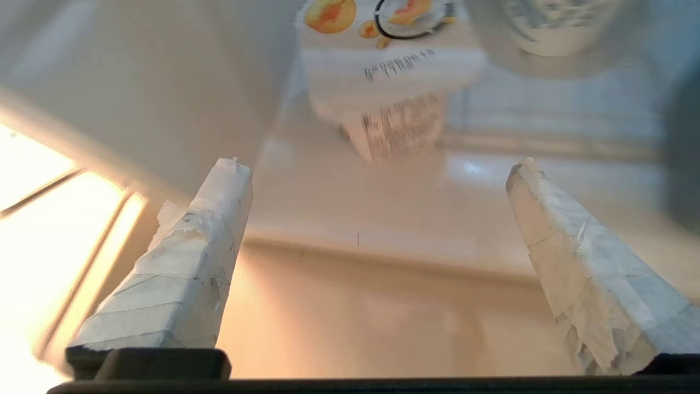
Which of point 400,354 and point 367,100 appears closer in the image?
point 367,100

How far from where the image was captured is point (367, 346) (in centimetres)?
21.4

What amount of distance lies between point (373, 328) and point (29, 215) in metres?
0.302

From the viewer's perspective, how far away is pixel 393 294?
0.221 m

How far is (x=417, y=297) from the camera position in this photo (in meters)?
0.217

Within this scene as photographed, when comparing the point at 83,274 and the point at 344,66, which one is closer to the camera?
the point at 344,66

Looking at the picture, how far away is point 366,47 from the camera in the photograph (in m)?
0.152

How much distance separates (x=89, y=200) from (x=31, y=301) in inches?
3.26

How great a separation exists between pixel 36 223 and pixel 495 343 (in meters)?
0.359

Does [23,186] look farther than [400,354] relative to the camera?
Yes

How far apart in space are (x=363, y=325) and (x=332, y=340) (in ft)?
0.070

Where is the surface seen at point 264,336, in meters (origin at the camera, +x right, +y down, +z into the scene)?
(-0.056, 0.087, 0.228)

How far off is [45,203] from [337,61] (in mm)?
299

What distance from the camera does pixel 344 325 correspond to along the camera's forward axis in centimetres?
22.1

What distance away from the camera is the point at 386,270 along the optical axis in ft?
0.743

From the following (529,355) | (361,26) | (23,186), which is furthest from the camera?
(23,186)

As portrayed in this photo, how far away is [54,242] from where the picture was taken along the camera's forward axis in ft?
0.929

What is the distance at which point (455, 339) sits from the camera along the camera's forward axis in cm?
20.6

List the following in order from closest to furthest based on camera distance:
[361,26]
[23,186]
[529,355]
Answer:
[361,26] < [529,355] < [23,186]

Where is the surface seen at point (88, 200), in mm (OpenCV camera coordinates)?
(-216, 0, 292)

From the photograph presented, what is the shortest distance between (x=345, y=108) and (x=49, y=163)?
0.299m

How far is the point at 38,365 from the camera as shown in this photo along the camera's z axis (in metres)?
0.228

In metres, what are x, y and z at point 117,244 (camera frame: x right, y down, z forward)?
(-0.159, 0.030, 0.241)
